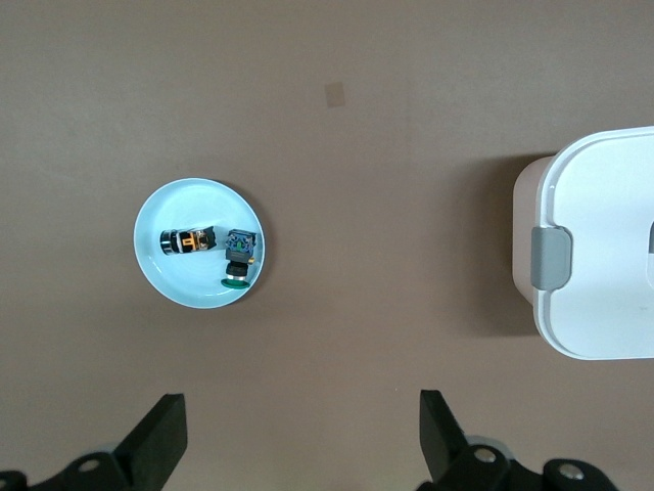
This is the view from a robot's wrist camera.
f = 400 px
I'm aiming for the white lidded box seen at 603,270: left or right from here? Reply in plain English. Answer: To line up with the white lidded box seen at 603,270, the gripper must shift right.
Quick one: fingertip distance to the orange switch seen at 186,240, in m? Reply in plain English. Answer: Distance from the claw tips to the orange switch seen at 186,240 is estimated at 0.41m.
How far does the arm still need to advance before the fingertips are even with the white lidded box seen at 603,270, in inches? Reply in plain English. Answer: The along-axis distance from the fingertips to the white lidded box seen at 603,270 works out to 9in.
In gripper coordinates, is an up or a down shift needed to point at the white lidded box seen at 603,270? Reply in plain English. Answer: To aim directly at the white lidded box seen at 603,270, the end effector must shift, in its own frame, up.
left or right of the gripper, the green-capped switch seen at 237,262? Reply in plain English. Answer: The side of the gripper that the green-capped switch seen at 237,262 is on is the left.
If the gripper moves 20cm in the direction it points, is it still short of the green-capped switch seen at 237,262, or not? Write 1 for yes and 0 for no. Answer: 1
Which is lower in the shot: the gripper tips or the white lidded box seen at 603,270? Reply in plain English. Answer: The gripper tips are lower in the shot.
